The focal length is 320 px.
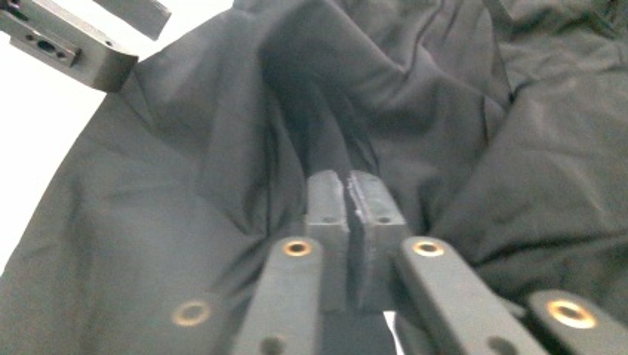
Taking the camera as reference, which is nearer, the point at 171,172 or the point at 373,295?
the point at 373,295

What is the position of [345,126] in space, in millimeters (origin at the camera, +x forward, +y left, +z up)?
(166, -17, 26)

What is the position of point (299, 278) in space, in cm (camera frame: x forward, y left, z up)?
(6.2, 0.3, -2.0)

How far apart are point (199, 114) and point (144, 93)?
0.116ft

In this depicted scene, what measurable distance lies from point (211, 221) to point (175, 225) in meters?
0.01

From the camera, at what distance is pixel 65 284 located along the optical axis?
118mm

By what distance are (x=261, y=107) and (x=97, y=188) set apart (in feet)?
0.28

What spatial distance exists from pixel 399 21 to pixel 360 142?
95 millimetres

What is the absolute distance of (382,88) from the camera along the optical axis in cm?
17.0

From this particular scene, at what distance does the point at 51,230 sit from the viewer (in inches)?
5.15

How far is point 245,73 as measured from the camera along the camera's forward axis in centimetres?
17.0

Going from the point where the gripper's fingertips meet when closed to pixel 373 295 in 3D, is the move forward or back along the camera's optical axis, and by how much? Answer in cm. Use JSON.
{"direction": "back", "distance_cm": 3.5}

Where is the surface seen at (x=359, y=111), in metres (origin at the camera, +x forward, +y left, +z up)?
(0.168, -0.024, 0.034)

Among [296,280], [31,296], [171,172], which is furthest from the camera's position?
[171,172]

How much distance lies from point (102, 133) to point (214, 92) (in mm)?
60

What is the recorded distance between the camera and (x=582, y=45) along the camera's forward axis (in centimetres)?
18.3

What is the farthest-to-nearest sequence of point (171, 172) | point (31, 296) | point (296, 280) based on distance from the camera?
point (171, 172)
point (31, 296)
point (296, 280)

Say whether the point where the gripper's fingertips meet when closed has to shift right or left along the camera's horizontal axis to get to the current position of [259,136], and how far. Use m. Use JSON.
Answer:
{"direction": "left", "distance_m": 0.035}

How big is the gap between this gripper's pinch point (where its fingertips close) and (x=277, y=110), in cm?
7.7

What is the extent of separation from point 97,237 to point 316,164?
0.10 metres

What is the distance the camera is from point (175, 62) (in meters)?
0.18

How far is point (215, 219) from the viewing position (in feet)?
0.46

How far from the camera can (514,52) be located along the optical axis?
7.12 inches

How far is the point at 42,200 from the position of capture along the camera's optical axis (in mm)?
135

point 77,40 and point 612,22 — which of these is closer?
point 77,40

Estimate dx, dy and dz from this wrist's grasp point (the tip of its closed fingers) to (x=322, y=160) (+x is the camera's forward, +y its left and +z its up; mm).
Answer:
(39, 5, 14)

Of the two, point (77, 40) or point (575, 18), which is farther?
point (575, 18)
